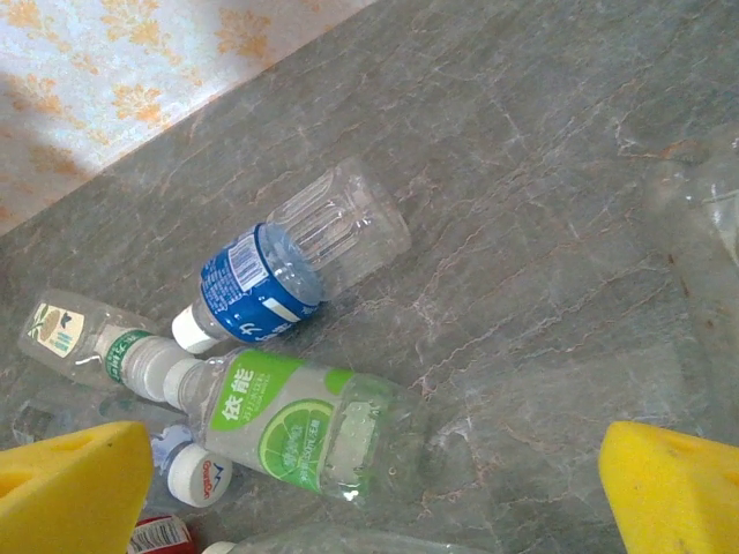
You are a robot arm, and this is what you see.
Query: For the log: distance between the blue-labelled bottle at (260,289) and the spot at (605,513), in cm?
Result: approximately 19.5 centimetres
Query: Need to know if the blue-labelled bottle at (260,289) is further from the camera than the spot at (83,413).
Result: no
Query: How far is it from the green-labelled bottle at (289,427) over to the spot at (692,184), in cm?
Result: approximately 20.0 centimetres
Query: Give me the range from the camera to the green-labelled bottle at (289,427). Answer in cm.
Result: approximately 20.8 centimetres
